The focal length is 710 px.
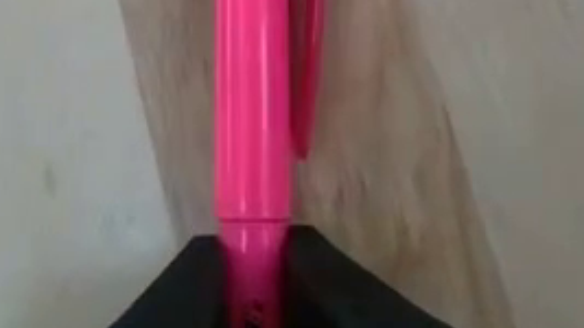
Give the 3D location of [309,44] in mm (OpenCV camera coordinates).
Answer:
(2, -15, 89)

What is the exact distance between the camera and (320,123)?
3.54 inches

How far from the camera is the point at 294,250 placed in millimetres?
92

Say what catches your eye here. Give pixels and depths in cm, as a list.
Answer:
- pink highlighter (250, 29): 8.7 cm

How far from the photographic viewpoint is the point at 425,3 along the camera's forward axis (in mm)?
90

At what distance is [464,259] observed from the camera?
3.51 inches

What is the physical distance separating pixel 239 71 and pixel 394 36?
0.065 feet

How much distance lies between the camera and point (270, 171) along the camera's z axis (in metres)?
0.089

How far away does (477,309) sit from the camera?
0.089 m

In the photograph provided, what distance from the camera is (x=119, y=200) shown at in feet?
0.305

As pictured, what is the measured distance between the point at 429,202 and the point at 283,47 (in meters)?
0.026

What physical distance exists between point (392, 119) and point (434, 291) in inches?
0.85

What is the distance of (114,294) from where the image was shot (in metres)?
0.093

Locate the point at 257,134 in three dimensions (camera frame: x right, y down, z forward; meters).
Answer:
(-0.005, -0.004, 0.088)

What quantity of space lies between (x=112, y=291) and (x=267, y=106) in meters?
0.033
